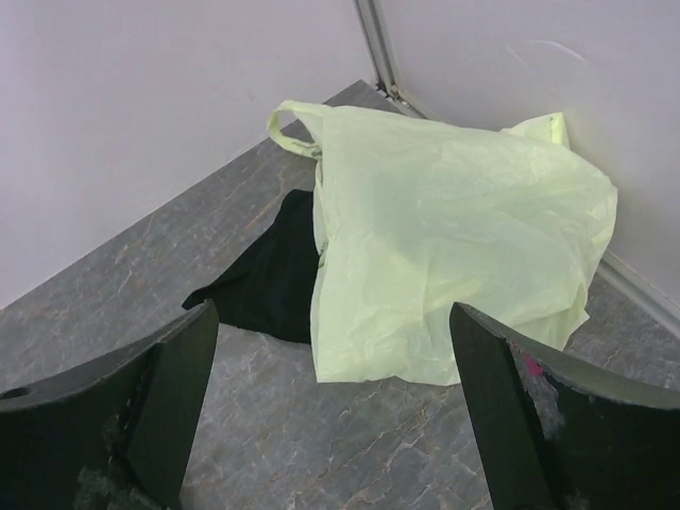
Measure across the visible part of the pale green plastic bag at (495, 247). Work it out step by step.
Physical size ≈ 27.6 cm
Opposite edges: (316, 241), (604, 251)
Size in the image = √((604 − 316)² + (251 − 241)²) = 288 px
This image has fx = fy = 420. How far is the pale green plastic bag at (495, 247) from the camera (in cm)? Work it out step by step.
Distance = focal length × physical size ÷ size in the image = 420 × 27.6 ÷ 288 = 40.2 cm
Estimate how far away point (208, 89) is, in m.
0.621
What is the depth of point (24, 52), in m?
0.503
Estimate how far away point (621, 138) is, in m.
0.341
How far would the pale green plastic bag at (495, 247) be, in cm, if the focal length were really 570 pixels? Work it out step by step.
Distance = focal length × physical size ÷ size in the image = 570 × 27.6 ÷ 288 = 54.6 cm
